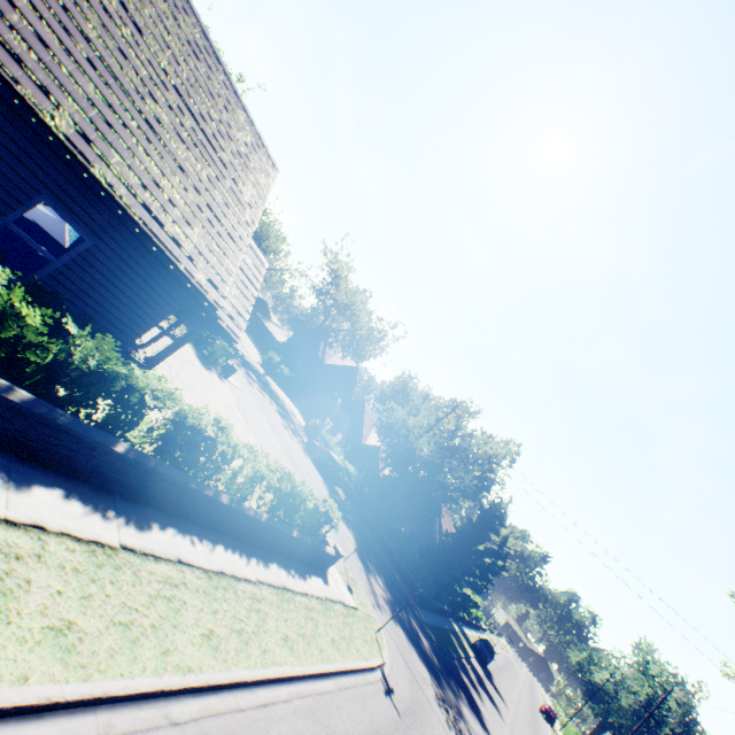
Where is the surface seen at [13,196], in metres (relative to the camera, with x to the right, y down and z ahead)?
(-6.03, -2.90, 6.26)

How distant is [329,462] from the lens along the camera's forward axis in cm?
2973

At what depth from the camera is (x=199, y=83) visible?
31.3ft

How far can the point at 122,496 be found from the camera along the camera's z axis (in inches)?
271

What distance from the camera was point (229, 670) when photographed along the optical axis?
618 centimetres

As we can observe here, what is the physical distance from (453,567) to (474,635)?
2400cm

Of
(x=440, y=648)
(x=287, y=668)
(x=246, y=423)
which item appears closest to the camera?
(x=287, y=668)

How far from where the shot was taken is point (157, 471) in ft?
23.6

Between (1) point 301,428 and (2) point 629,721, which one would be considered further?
(2) point 629,721

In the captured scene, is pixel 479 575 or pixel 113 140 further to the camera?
pixel 479 575

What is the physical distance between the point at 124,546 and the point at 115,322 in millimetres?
4759

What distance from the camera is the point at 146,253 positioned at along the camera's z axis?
306 inches

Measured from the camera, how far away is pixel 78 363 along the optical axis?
5902 mm

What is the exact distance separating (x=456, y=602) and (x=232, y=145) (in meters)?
39.9

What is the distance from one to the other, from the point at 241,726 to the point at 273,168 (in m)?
14.4

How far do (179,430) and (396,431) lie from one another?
26853 millimetres

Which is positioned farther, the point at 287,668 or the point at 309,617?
the point at 309,617

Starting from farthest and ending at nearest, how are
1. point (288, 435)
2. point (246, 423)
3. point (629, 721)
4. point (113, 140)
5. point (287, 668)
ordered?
point (629, 721), point (288, 435), point (246, 423), point (287, 668), point (113, 140)

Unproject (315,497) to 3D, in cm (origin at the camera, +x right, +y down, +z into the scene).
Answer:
(-173, 433, 1220)

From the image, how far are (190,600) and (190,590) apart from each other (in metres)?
0.19

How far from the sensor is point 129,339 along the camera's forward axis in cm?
854

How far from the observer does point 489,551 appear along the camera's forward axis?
36.1 metres

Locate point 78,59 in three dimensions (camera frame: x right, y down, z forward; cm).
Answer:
(-509, -544, 648)
